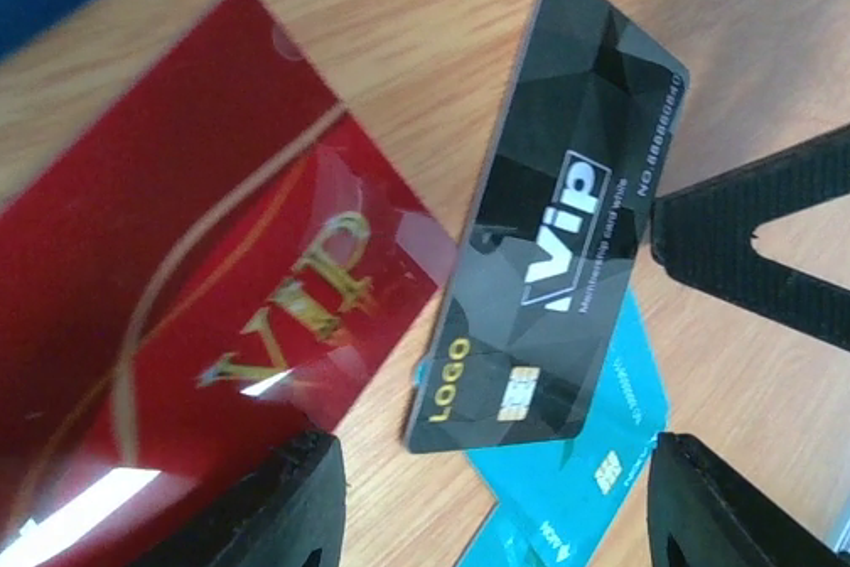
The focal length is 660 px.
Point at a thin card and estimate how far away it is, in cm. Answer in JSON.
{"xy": [560, 211], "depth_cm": 12.6}
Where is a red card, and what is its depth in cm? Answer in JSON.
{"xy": [209, 275], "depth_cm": 7.9}
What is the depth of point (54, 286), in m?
0.07
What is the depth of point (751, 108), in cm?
17.8
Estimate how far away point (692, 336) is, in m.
0.19
